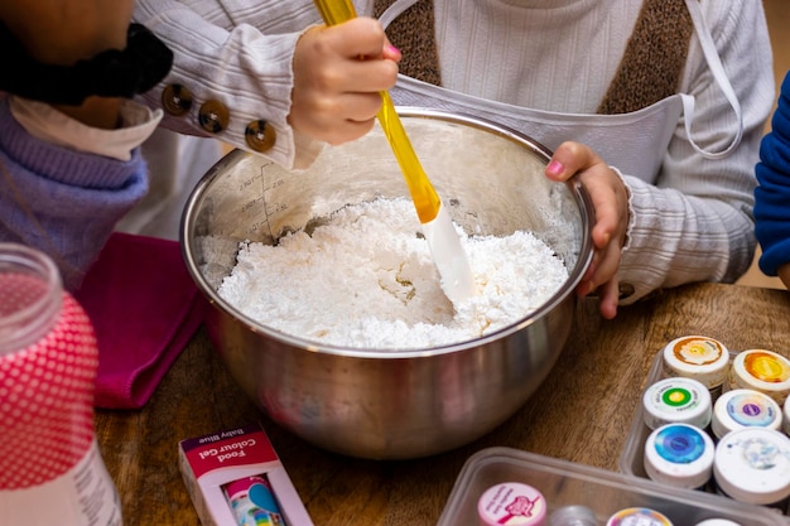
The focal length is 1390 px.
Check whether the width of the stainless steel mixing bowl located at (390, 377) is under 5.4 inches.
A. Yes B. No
B
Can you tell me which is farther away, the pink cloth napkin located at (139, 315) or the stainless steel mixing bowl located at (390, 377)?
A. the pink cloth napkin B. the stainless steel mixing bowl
A
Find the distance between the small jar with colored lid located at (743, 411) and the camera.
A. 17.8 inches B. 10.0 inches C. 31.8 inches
C
